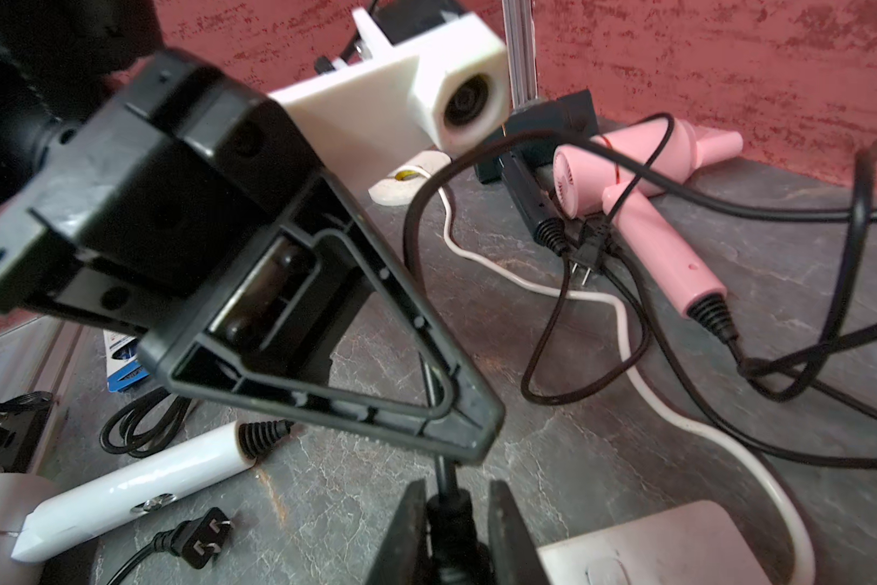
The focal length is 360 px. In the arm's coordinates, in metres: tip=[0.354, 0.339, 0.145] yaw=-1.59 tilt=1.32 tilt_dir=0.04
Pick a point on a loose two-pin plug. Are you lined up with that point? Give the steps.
Loose two-pin plug: pixel (201, 541)
Where the gripper would land if lowered straight down: (461, 505)
Gap right in the image ~ -0.186 m
Gap up in the image ~ 0.034 m (measured in the arm's xy plane; from this camera angle, the point appears below the landing spot)
Image right, in the arm's axes = (cos(yaw), sin(yaw)) = (cos(-1.59), sin(-1.59)) = (-0.019, -1.000)
Image up, in the arm's axes = (-sin(yaw), cos(yaw)) = (1.000, -0.019)
Move = gap right * image right + gap up * image up = -0.186 * (-0.019, -1.000) + 0.034 * (1.000, -0.019) = (0.038, 0.185) m
Goal = tip + move = (0.354, 0.339) + (0.038, 0.185) = (0.392, 0.524) m
Distance to move = sqrt(0.038**2 + 0.185**2) = 0.189 m
Lined up (within 0.02 m)? 0.189 >= 0.02, so no
